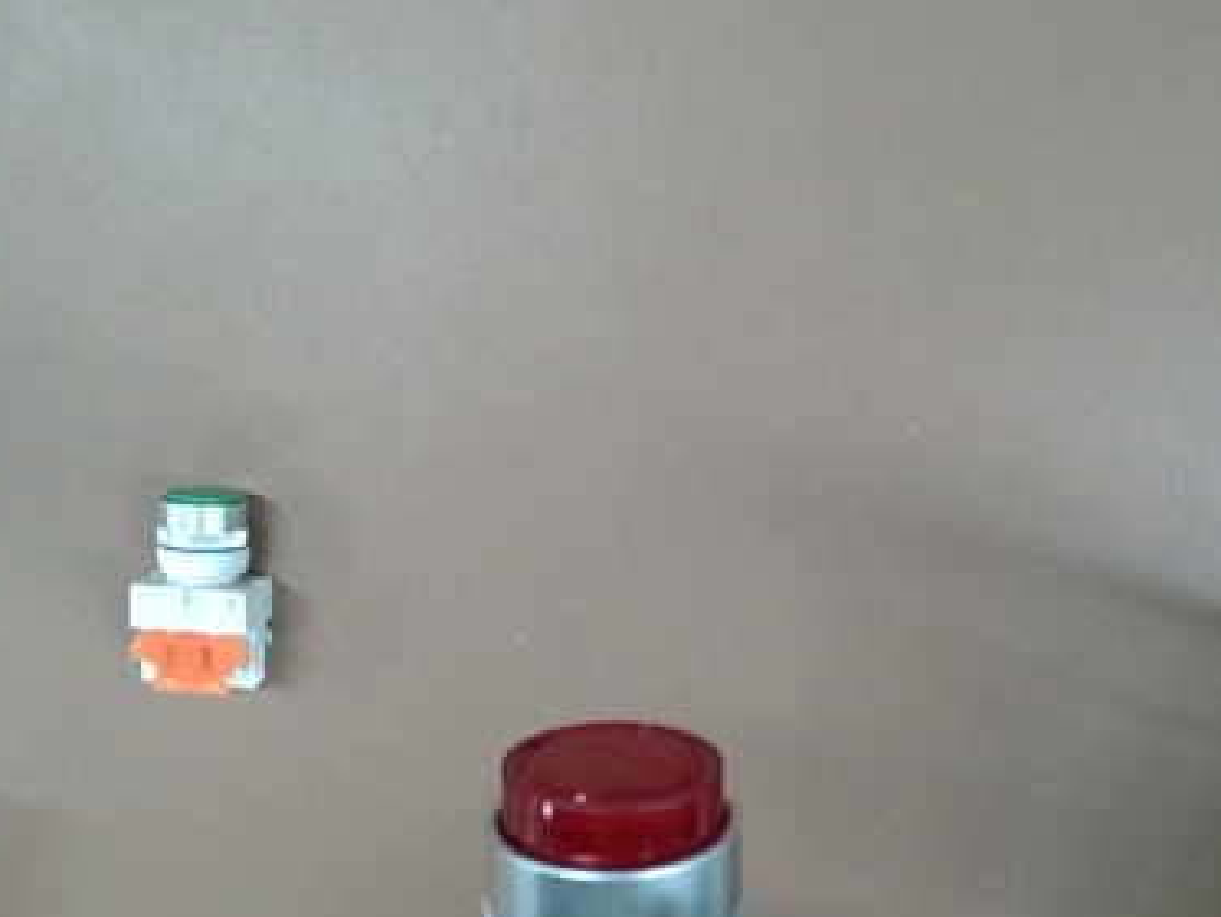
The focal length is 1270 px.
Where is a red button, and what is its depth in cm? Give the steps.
Pixel: (613, 797)
Endpoints: (505, 797), (721, 797)
Size in pixels = 721 - 505 = 216 px
Physical size ≈ 2.2 cm
Depth = focal length · physical size / size in pixels = 1270 · 2.2 / 216 = 12.9 cm
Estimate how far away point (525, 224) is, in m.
0.398
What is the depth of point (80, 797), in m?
0.439
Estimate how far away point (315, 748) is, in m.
0.437
